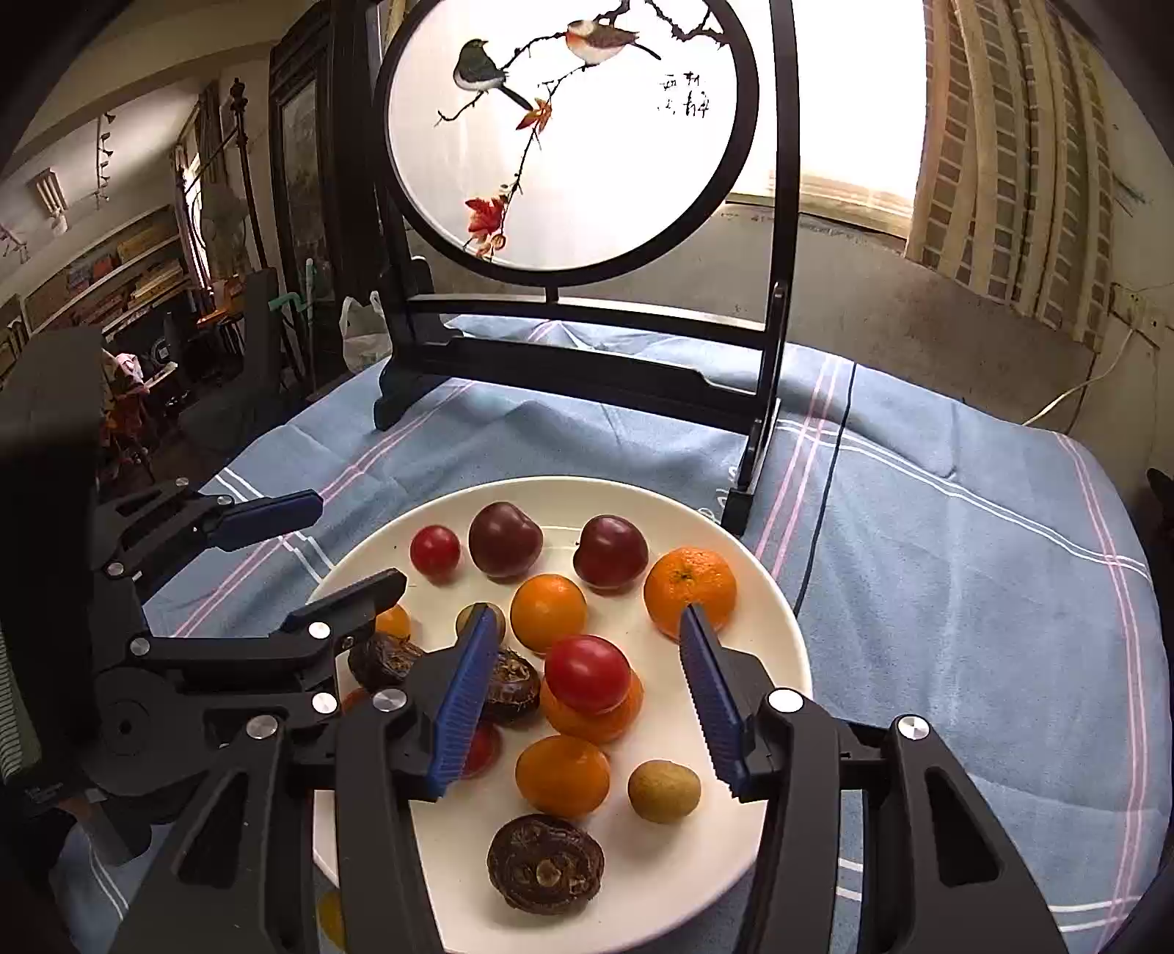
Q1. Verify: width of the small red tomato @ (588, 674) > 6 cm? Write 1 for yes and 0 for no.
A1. 0

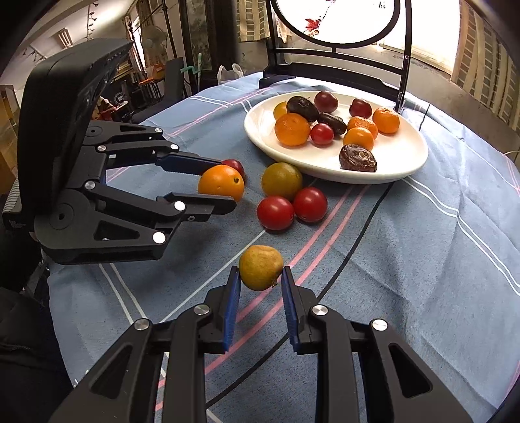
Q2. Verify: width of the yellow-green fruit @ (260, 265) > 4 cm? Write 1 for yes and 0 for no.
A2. 0

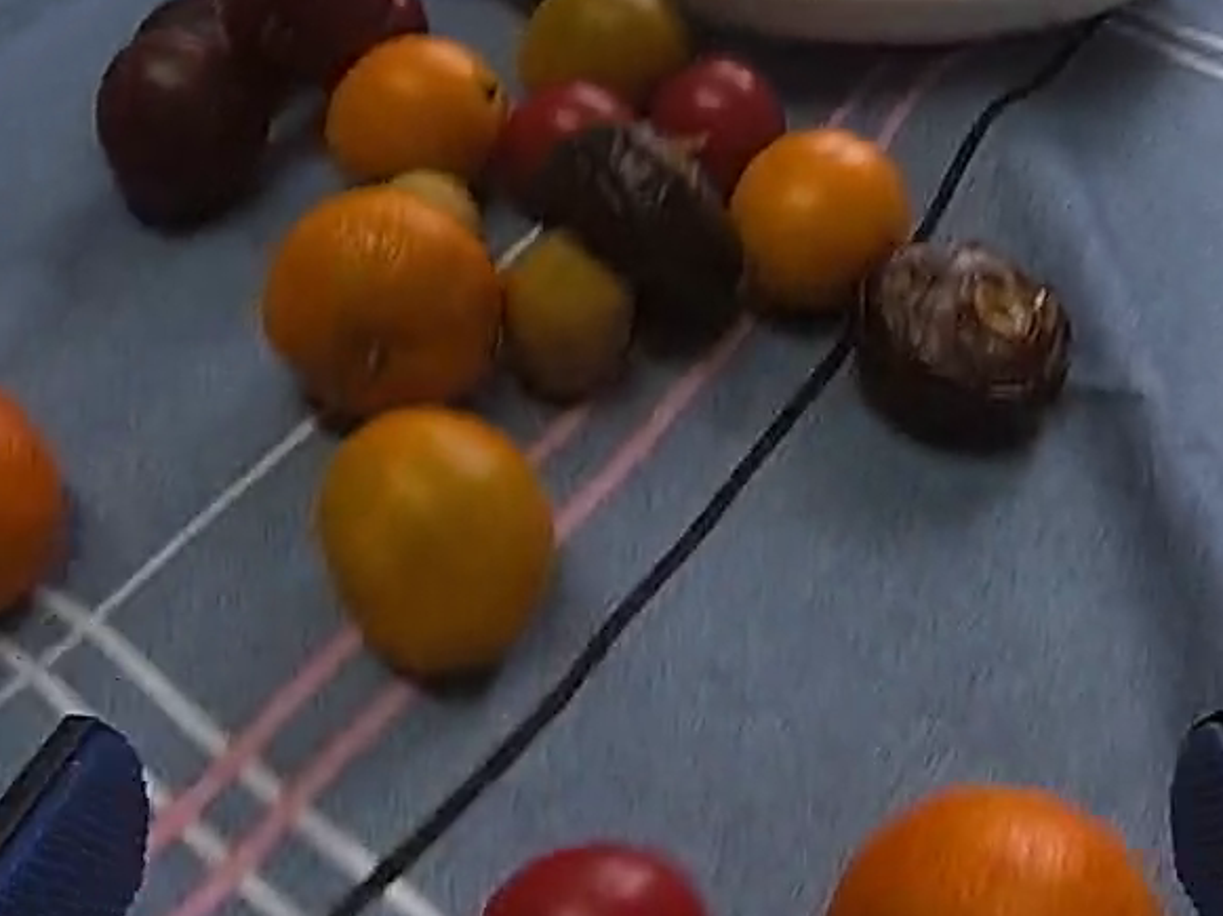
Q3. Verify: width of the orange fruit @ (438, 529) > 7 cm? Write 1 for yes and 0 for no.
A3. 0

